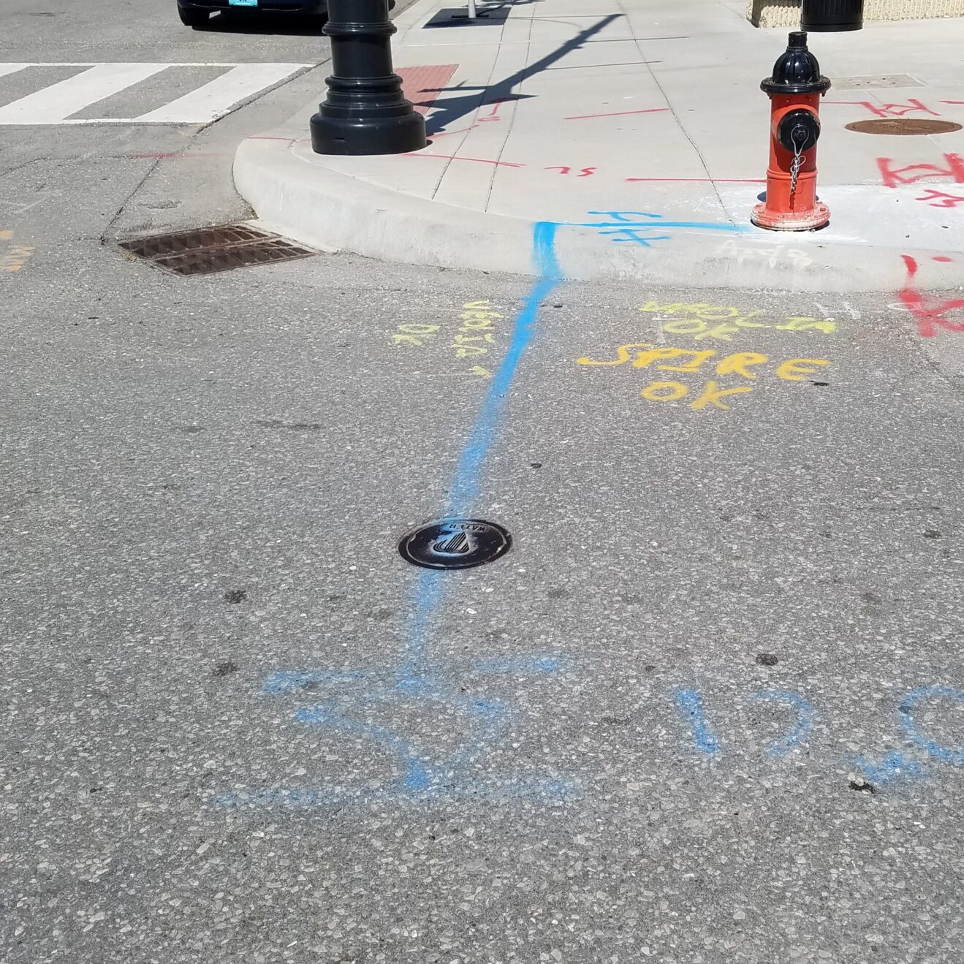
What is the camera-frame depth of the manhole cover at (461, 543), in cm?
378.1
